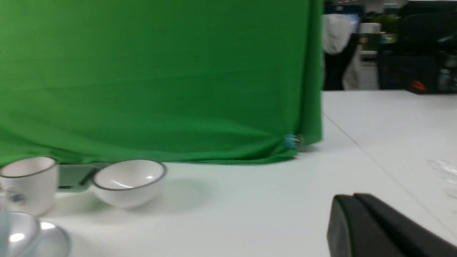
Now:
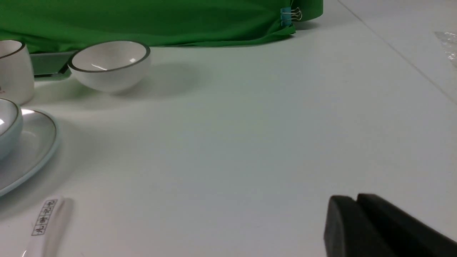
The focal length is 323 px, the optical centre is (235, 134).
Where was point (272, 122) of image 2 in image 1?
[277, 246]
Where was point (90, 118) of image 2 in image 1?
[103, 233]
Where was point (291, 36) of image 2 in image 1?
[294, 158]
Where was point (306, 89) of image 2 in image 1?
[309, 212]
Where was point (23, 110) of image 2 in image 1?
[42, 225]
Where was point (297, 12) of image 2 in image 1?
[299, 138]
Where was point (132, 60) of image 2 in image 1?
[149, 177]
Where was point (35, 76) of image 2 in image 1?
[57, 188]
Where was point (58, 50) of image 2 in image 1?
[81, 162]
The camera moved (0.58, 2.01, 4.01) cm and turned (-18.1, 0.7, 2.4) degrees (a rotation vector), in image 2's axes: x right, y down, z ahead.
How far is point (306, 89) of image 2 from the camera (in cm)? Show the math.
In image 1: (309, 212)
Lens distortion: small
Corrected for the turn = (309, 212) rotated by (18.1, -0.7, -2.4) degrees = (304, 105)
Shift in y = 105 − 89 = 16 px
Pixels from centre = 105 − 134 = -29 px
Depth = (focal length × move down − pixels from centre × move ahead) ÷ shift = (323 × 2.01 − (-29) × 4.01) ÷ 16 = (649.23 − (-116.29)) ÷ 16 = 765.52 ÷ 16 = 47.8 cm
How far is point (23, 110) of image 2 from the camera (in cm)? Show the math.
In image 1: (42, 225)
Lens distortion: small
Corrected for the turn = (42, 225) rotated by (18.1, -0.7, -2.4) degrees = (46, 129)
Shift in x = 46 − 23 = 23 px
Pixels from centre = 46 − 235 = -189 px
Depth = (focal length × move right − pixels from centre × move ahead) ÷ shift = (323 × 0.58 − (-189) × 4.01) ÷ 23 = (187.34 − (-757.89)) ÷ 23 = 945.23 ÷ 23 = 41.1 cm
